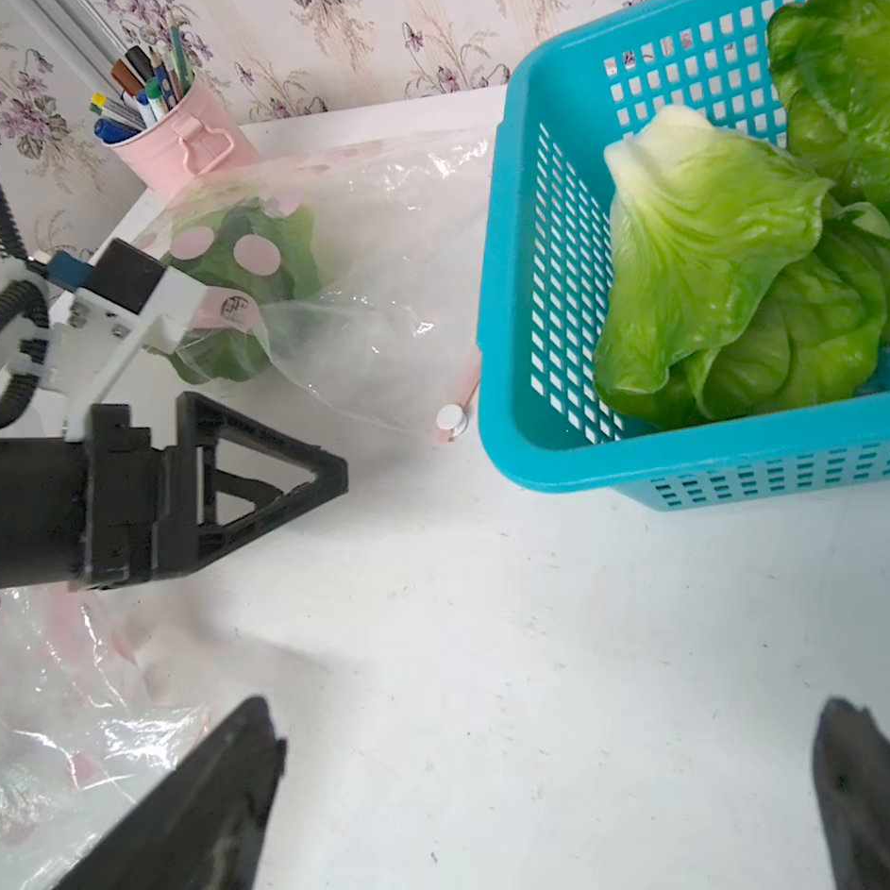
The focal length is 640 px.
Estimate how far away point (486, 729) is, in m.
0.27
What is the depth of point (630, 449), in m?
0.21
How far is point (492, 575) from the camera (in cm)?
31.0
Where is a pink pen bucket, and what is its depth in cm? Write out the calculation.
Location: (193, 142)
Edges: (143, 182), (231, 116)
Size in pixels = sqrt((231 - 143)^2 + (182 - 116)^2) = 110 px
Real size: about 8.9 cm
Distance = focal length * real size / size in pixels = 640 * 8.9 / 110 = 51.8 cm
